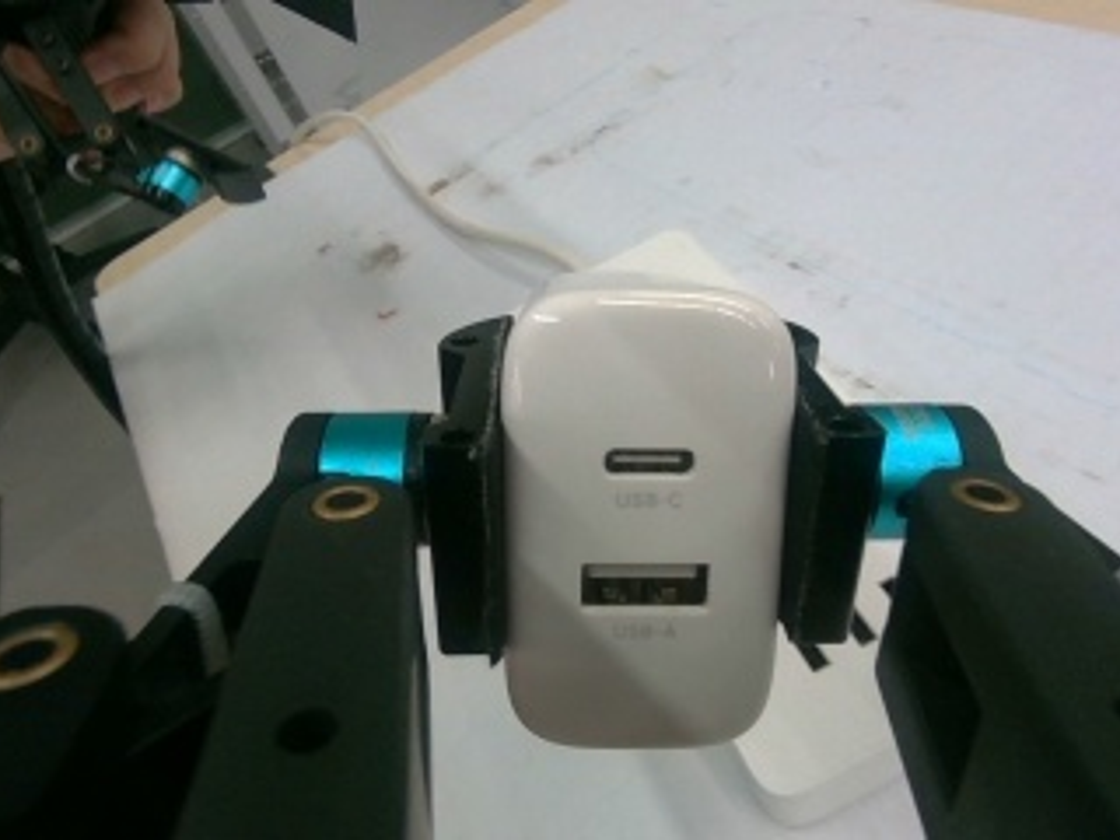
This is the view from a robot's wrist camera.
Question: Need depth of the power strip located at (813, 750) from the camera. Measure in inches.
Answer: The camera is 7.2 in from the power strip located at (813, 750).

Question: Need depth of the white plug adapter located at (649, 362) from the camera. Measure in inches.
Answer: The camera is 3.4 in from the white plug adapter located at (649, 362).

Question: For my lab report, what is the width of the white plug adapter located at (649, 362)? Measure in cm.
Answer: Approximately 3.3 cm.

